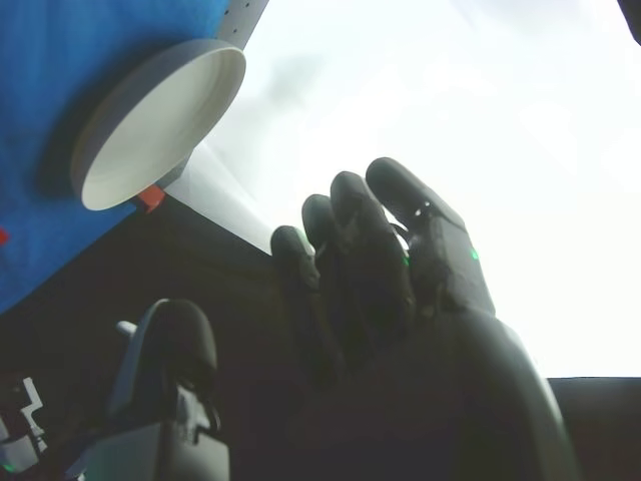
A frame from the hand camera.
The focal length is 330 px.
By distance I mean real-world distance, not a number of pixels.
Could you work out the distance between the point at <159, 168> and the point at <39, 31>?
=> roughly 23.5 centimeters
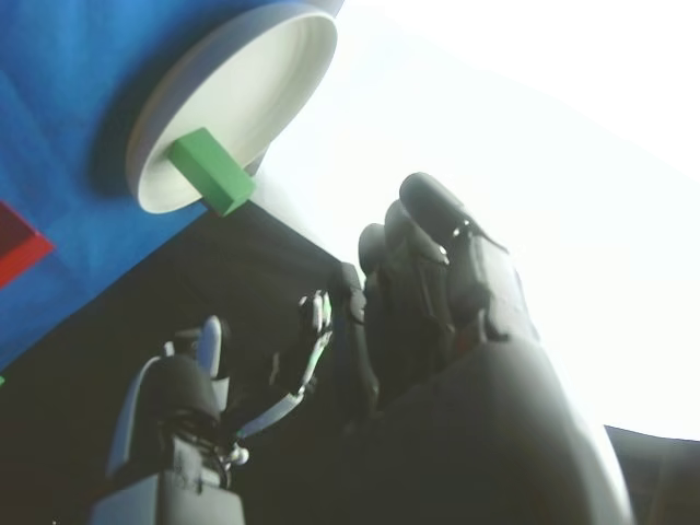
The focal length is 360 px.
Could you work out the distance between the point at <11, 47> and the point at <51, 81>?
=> roughly 2.5 centimeters
